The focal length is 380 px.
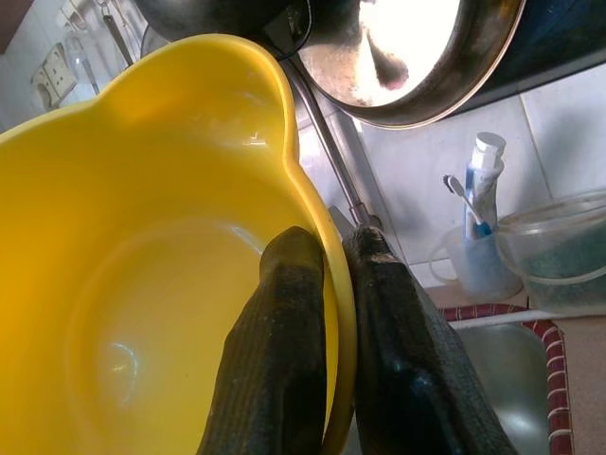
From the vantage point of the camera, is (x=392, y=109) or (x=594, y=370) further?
(x=392, y=109)

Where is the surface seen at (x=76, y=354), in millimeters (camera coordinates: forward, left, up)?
(145, 85, -51)

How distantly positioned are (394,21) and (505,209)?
248 mm

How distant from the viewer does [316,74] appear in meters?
0.449

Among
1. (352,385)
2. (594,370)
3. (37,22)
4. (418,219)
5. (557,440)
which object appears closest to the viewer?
(352,385)

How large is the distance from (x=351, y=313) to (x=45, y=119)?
0.101 m

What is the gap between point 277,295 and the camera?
2.57 inches

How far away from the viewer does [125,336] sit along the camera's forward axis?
14.2cm

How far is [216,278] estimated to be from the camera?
0.134 meters

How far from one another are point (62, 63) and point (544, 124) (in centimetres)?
77.5

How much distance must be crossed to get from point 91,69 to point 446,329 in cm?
75.5

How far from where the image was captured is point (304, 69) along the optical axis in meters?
0.477

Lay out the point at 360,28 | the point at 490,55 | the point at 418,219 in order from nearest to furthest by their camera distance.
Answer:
the point at 490,55
the point at 360,28
the point at 418,219

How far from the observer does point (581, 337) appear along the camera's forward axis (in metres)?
0.323

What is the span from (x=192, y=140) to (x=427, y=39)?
0.309 meters

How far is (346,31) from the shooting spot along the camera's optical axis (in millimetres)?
402

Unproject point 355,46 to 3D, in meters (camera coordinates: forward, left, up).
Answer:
(0.403, -0.061, 0.185)

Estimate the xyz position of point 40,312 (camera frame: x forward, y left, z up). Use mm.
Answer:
(143, 98, -35)

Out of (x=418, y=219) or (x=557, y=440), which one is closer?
(x=557, y=440)

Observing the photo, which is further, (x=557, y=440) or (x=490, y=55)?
(x=490, y=55)

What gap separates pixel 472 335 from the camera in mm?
416

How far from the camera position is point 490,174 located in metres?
0.369

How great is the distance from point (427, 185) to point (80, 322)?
428 millimetres
